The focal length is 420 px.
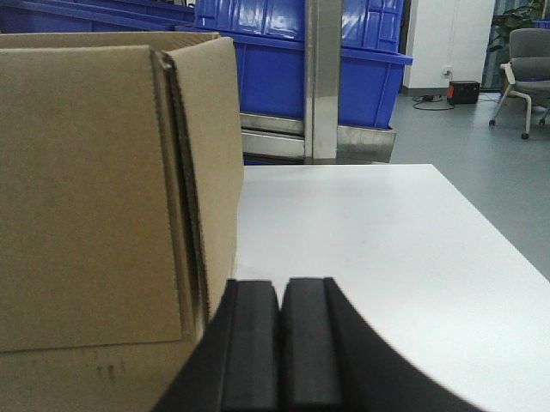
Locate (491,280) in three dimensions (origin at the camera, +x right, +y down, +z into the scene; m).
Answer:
(0.236, 0.096, 0.462)

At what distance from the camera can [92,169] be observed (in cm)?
17.1

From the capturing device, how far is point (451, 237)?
1.784ft

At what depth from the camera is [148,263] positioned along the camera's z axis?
0.187 metres

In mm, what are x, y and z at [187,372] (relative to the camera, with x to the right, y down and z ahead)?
(-15, 31, 74)

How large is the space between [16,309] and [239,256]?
33.1 centimetres

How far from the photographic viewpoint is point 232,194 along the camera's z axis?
0.336m

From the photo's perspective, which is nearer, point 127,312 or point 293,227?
point 127,312

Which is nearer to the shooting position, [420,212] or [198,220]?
[198,220]

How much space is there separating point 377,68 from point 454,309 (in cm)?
52.1

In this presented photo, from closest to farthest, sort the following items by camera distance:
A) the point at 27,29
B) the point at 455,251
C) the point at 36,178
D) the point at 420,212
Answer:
the point at 36,178 < the point at 455,251 < the point at 420,212 < the point at 27,29

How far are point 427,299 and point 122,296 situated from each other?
339 millimetres

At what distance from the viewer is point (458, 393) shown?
0.333 metres

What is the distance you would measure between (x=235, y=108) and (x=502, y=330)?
0.317 metres

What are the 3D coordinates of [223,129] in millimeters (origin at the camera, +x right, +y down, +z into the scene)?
(-34, -43, 292)

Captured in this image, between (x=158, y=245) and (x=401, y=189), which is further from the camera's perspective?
(x=401, y=189)

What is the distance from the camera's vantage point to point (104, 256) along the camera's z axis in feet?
0.605

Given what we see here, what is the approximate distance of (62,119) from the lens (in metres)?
0.164

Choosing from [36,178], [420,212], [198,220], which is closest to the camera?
[36,178]

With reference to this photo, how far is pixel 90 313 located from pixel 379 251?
0.387 meters

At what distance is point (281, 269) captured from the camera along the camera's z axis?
19.20 inches

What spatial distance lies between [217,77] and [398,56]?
0.609 m

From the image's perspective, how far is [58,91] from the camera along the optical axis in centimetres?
16.0
